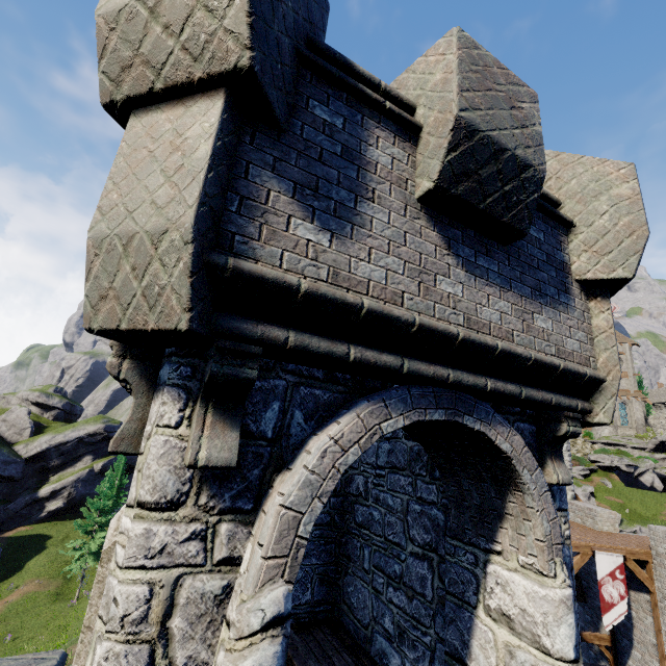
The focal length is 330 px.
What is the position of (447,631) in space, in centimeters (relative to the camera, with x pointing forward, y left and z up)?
(422, -146, -378)

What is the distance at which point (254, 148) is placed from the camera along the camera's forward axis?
99.3 inches

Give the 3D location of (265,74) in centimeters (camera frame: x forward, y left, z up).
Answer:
(235, 47, 183)

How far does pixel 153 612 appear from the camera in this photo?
206cm

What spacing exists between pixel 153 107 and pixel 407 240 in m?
2.29

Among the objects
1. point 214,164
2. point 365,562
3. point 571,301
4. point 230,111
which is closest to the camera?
point 214,164

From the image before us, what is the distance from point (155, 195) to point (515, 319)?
3.55 m

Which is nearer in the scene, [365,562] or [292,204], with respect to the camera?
[292,204]

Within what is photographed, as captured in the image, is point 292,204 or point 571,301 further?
point 571,301

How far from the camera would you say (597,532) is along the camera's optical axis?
54.3ft

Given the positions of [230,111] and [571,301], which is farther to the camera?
[571,301]

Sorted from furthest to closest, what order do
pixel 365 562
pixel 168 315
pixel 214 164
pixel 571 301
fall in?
pixel 365 562 > pixel 571 301 > pixel 214 164 > pixel 168 315

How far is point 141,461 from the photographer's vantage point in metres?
2.30

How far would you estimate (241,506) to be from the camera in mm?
2416

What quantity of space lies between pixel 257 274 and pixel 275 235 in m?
0.38

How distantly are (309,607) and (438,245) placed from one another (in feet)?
22.4

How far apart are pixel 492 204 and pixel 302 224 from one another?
2.04 metres

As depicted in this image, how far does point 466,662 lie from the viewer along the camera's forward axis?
12.9 ft

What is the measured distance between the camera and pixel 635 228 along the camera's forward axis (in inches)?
173

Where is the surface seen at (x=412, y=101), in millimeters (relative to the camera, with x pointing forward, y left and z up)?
(3623, -866, 2519)

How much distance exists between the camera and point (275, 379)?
273cm

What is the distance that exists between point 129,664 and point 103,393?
94.2 metres

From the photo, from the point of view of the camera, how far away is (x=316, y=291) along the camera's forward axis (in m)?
2.44
